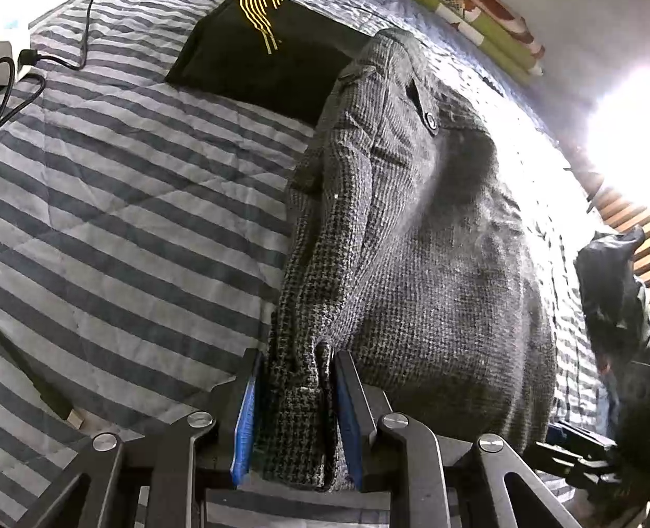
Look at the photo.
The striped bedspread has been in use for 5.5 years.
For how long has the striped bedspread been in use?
5.5 years

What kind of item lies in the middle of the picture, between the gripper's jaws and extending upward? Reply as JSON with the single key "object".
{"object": "garment"}

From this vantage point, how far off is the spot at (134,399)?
Looks like 13.0 cm.

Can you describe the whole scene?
A gripper with dark jaws is reaching toward a folded grey woven garment lying on a striped grey and white bedspread. A black item with yellow strands on it lies behind the garment, and a dark cable is at the upper left. A bright light glares at the upper right.

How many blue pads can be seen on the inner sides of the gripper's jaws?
There are two blue pads.

